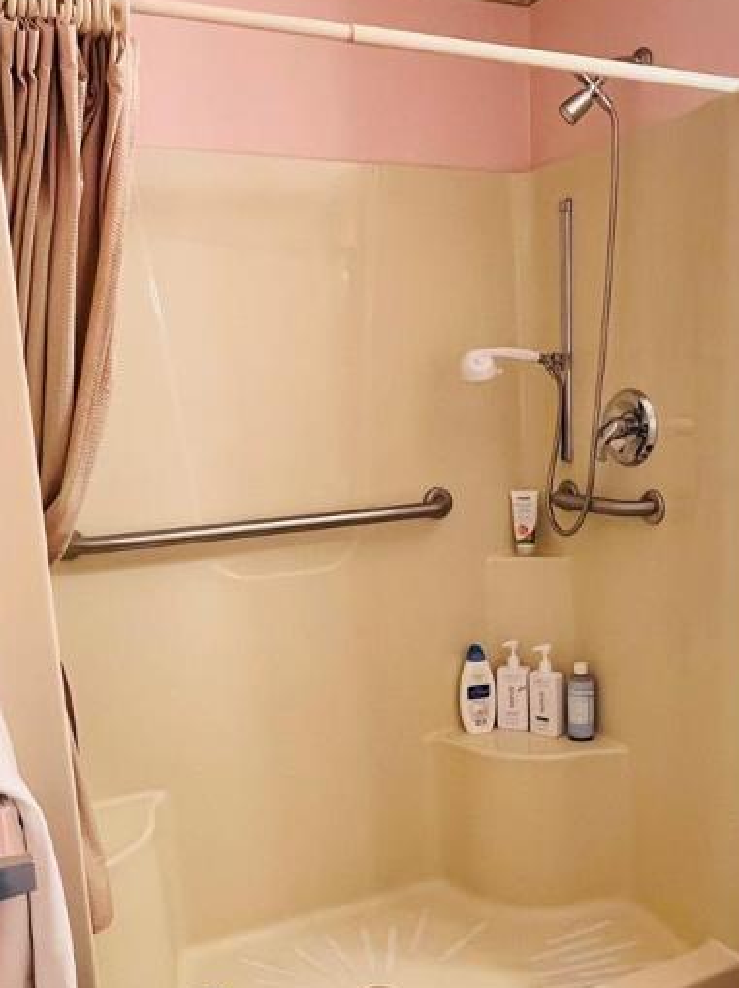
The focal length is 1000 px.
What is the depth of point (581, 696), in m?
2.393
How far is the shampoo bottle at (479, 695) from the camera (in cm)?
248.6
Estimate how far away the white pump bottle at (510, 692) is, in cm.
248.2
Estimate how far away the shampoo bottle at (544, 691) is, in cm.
244.5
